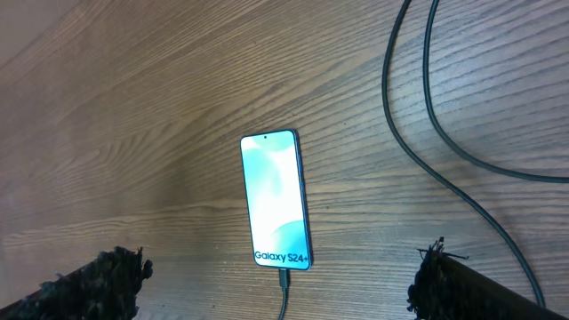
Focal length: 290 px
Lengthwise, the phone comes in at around 0.157m.
